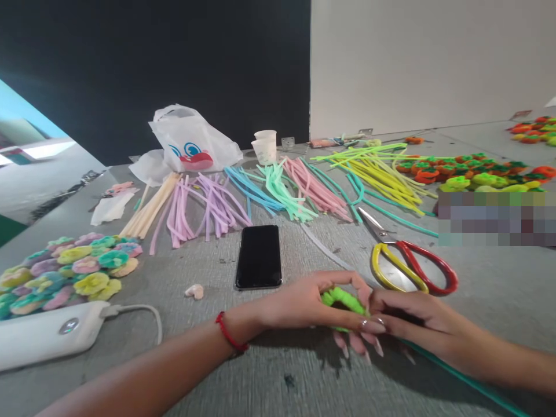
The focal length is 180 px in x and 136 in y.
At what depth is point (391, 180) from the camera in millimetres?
417

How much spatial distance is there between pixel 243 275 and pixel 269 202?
0.686 ft

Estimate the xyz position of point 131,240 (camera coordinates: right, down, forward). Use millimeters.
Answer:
(-293, 84, 365)

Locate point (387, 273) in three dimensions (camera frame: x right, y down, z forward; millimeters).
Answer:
(157, 124, 259)

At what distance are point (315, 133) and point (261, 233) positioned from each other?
57.2cm

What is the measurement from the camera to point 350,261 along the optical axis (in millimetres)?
284

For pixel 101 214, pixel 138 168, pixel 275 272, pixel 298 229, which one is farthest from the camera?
pixel 138 168

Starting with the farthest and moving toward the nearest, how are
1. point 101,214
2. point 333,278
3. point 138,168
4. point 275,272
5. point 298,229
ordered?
point 138,168, point 101,214, point 298,229, point 275,272, point 333,278

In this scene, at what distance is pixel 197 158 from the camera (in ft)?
1.799

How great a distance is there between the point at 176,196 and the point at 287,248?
355 mm

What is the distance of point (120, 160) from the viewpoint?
0.719 m

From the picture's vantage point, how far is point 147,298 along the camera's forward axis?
275 millimetres

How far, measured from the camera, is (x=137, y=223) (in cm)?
40.9

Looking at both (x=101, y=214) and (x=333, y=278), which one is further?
(x=101, y=214)

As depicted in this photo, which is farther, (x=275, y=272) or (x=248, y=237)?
(x=248, y=237)

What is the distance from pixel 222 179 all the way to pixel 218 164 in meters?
0.088

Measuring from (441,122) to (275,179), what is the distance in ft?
2.360

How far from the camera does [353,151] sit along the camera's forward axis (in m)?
0.575

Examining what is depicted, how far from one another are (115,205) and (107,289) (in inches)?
12.11

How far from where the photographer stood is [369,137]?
2.193 feet

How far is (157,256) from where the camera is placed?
13.39 inches

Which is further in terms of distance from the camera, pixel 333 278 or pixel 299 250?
pixel 299 250

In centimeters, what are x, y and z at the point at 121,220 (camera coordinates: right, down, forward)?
(-38.9, 4.1, 45.4)
